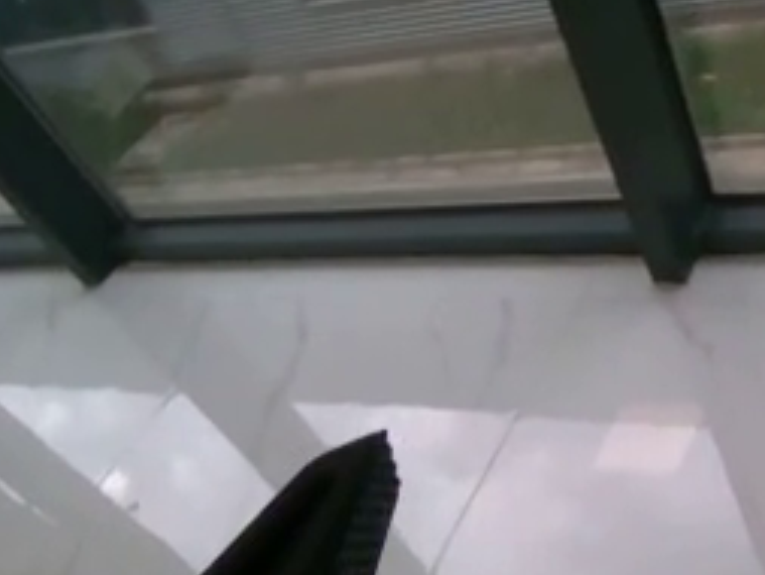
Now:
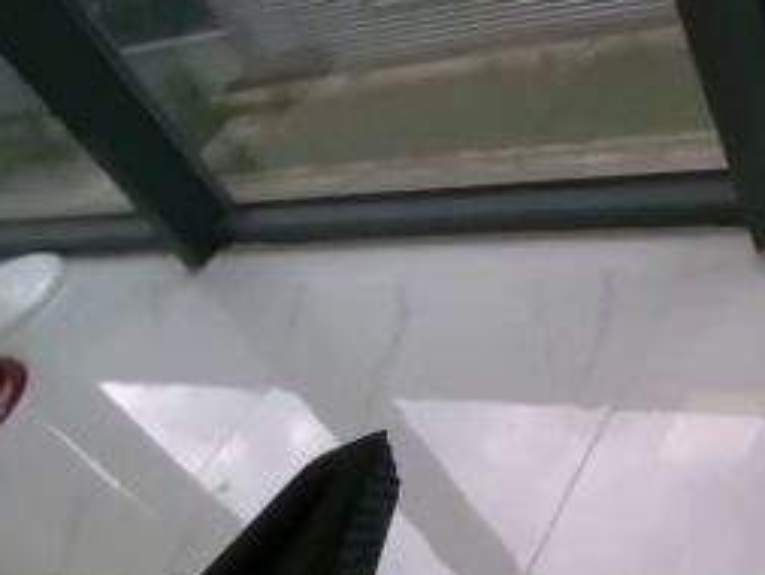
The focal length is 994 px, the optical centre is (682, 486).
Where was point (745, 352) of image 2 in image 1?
[639, 384]
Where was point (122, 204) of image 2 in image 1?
[14, 217]
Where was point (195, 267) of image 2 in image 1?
[91, 285]
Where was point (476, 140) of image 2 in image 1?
[376, 163]
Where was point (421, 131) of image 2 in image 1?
[321, 152]
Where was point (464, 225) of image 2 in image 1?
[366, 247]
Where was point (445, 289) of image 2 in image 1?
[346, 312]
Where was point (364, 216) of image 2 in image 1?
[265, 235]
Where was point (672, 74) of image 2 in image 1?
[569, 104]
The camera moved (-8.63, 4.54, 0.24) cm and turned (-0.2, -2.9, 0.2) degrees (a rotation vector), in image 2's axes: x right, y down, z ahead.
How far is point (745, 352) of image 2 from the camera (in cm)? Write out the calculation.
Match in image 1: (639, 384)
Lens distortion: small
Corrected for the turn = (639, 384) rotated by (0.2, 2.9, -0.2) degrees = (689, 381)
Shift in x = 689 - 745 = -56 px
Pixels from centre = 689 - 682 = 7 px
Depth = (focal length · move right - pixels from centre · move ahead) / shift = (994 · (-8.63) - 7 · 0.24) / (-56) = (-8578.22 - 1.68) / (-56) = -8579.9 / (-56) = 153.2 cm
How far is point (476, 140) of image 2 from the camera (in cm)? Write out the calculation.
Match in image 1: (376, 163)
Lens distortion: small
Corrected for the turn = (376, 163) rotated by (0.2, 2.9, -0.2) degrees = (429, 165)
Shift in x = 429 - 476 = -47 px
Pixels from centre = 429 - 682 = -253 px
Depth = (focal length · move right - pixels from centre · move ahead) / shift = (994 · (-8.63) - (-253) · 0.24) / (-47) = (-8578.22 - (-60.72)) / (-47) = -8517.5 / (-47) = 181.2 cm
